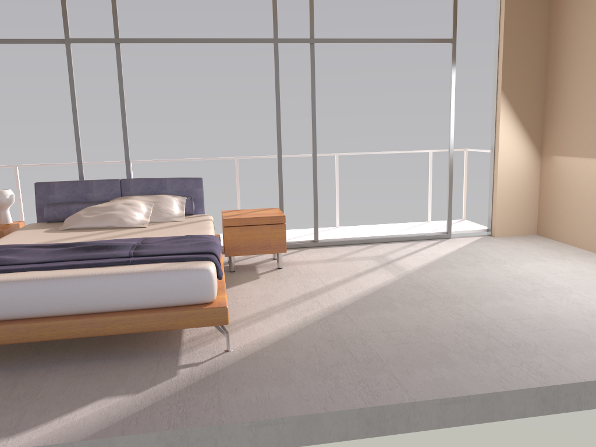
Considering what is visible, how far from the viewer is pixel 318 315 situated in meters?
3.97

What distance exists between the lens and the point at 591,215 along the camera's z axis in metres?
5.66

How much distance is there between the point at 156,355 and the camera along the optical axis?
132 inches

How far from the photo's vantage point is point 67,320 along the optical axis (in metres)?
3.16

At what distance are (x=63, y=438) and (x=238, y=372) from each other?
99cm

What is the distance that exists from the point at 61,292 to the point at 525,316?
3228mm

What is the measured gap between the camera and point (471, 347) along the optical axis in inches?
131

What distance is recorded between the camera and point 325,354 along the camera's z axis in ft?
10.8

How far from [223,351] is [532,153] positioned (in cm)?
489

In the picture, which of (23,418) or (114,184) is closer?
(23,418)

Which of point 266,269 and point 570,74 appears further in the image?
point 570,74

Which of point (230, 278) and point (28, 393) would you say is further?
point (230, 278)

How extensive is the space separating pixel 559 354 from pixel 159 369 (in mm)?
2467

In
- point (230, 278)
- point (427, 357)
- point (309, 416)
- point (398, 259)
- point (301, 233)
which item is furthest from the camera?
point (301, 233)

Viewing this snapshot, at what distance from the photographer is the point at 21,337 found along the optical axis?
3.13 metres

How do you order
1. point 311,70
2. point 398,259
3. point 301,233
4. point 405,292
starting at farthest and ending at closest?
point 301,233 > point 311,70 > point 398,259 > point 405,292

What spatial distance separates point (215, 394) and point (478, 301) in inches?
93.3

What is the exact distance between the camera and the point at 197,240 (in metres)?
3.95

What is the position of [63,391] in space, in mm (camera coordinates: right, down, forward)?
(-1320, 947, 2900)

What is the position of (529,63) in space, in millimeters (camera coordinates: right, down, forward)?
(2796, -1933, 6222)

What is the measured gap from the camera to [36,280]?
315 centimetres

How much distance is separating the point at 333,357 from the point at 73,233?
265cm

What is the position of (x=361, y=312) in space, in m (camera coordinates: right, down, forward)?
(0.49, 0.69, 4.02)
